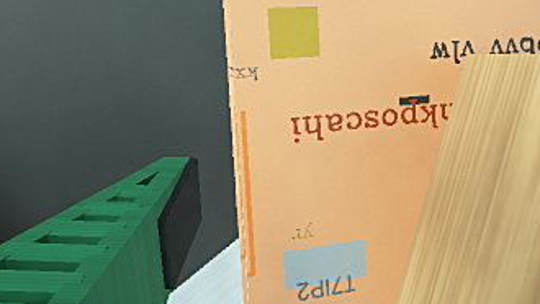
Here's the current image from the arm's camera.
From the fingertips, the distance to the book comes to 6.8 centimeters.
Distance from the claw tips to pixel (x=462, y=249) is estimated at 5.1 centimeters.
